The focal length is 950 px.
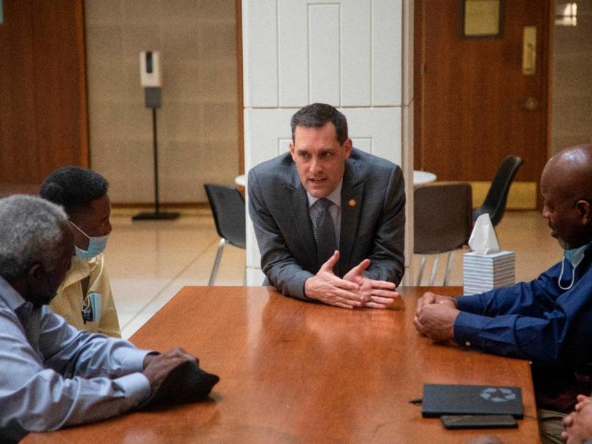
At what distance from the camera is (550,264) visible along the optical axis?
7957 mm

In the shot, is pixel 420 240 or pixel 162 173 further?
pixel 162 173

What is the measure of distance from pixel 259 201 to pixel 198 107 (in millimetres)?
6837

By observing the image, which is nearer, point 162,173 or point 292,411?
point 292,411

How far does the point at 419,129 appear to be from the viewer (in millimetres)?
10427

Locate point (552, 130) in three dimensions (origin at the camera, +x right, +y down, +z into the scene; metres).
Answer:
(2.75, -0.99, 10.25)

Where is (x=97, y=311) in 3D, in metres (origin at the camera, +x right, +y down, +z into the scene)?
(-0.69, 0.31, 3.33)

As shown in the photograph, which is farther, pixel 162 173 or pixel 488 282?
pixel 162 173

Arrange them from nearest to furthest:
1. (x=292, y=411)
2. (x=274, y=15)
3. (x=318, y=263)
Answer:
(x=292, y=411) → (x=318, y=263) → (x=274, y=15)

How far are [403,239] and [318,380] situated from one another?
1450 millimetres

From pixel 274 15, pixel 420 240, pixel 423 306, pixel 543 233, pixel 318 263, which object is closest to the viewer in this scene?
pixel 423 306

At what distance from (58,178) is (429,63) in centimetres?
770

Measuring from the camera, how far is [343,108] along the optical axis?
4850 millimetres

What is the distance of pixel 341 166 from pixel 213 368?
53.5 inches

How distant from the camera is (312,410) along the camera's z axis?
2245 millimetres

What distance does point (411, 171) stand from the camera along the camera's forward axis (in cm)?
510

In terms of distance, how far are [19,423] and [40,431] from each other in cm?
6

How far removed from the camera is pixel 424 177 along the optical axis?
251 inches

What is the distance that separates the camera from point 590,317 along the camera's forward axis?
2.65 metres

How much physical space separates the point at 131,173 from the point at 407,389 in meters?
8.61

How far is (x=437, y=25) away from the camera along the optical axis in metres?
10.2

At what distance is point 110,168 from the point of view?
1068cm

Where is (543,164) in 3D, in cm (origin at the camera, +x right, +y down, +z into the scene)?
(268, -63, 1034)
